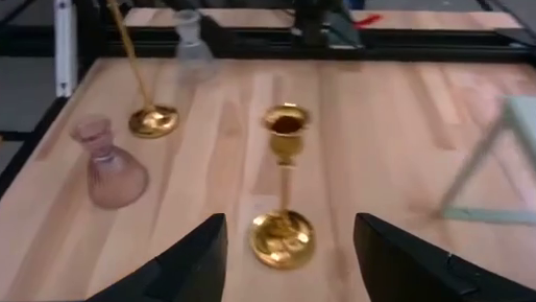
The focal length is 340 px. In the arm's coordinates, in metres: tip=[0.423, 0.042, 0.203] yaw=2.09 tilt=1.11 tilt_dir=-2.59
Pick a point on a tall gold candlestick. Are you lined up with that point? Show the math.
Tall gold candlestick: at (283, 231)
Going straight down, the gripper lands: below the picture
Offset right in the picture: about -0.007 m
Offset up in the picture: about 0.132 m
Picture right, in the arm's axes = (cos(yaw), sin(yaw)) = (cos(2.09), sin(2.09)) = (-0.496, 0.868)
Picture up, in the arm's axes = (-sin(yaw), cos(yaw)) = (-0.868, -0.496)
Move = offset right * picture right + offset up * picture up = -0.007 * (-0.496, 0.868) + 0.132 * (-0.868, -0.496) = (-0.111, -0.072) m
Goal = tip + move = (0.423, 0.042) + (-0.111, -0.072) = (0.312, -0.030) m
Distance to move = sqrt((-0.111)^2 + (-0.072)^2) = 0.132 m
Lined up (within 0.02 m)? 0.132 >= 0.02, so no
